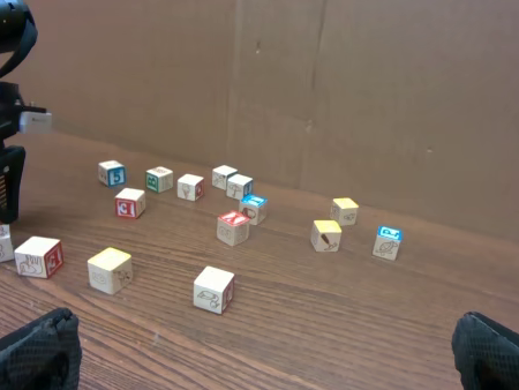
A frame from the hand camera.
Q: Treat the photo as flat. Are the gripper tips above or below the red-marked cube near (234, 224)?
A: Below
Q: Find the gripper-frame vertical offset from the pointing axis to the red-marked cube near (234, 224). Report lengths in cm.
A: Down by 15.6 cm
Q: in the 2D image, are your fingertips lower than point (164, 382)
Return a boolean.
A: False
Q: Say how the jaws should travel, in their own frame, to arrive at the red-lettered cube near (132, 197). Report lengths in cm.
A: Left by 19.3 cm / down by 14.0 cm / forward by 37.3 cm
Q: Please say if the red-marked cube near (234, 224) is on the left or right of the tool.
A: Left
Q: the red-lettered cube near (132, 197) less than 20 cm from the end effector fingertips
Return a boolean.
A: False
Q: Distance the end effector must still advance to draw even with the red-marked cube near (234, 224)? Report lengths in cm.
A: Roughly 33.1 cm
